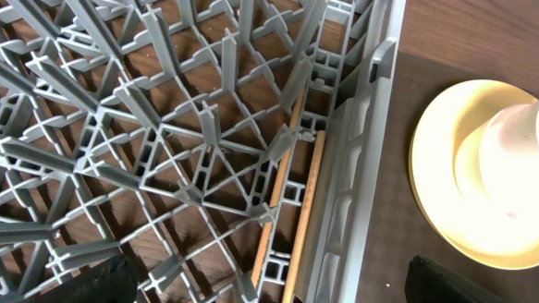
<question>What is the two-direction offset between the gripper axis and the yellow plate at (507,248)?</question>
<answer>Right: 23.1 cm and down: 12.4 cm.</answer>
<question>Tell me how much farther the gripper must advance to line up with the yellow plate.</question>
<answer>15.3 cm.</answer>
